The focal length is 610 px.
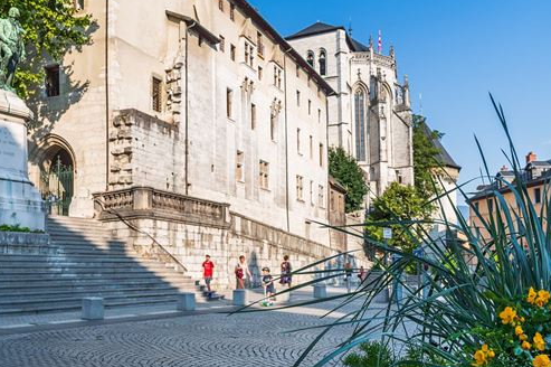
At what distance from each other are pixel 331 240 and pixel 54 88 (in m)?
30.0

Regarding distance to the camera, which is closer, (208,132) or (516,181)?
(516,181)

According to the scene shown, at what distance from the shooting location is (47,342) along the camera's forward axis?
10.2 metres

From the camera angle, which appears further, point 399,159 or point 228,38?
point 399,159

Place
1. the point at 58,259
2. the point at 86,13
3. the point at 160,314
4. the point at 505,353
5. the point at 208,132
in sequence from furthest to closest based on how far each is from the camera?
the point at 208,132 > the point at 86,13 > the point at 58,259 > the point at 160,314 > the point at 505,353

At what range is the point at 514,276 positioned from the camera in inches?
139

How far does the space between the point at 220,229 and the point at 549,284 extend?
79.0 ft

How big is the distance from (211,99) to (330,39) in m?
43.1

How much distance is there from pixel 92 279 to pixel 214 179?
16.5 metres

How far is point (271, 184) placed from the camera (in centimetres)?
4377

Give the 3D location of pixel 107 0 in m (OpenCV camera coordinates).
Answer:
(-7.68, -8.37, 27.73)

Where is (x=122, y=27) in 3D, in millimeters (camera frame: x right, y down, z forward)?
(-7141, -7270, 28284)

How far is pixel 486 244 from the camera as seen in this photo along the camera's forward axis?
13.0ft

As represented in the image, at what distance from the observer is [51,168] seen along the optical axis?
28993mm

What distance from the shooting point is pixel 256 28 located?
4395cm

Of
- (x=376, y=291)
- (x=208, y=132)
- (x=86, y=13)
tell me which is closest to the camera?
(x=376, y=291)

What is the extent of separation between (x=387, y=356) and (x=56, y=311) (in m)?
13.2

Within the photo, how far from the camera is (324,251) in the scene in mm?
41828

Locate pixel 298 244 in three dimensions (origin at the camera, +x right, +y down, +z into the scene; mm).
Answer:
(1398, 3642, 36939)

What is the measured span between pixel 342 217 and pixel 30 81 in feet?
119

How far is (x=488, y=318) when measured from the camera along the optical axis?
3.43 m

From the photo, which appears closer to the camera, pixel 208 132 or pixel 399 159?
pixel 208 132

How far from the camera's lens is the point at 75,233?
21288mm
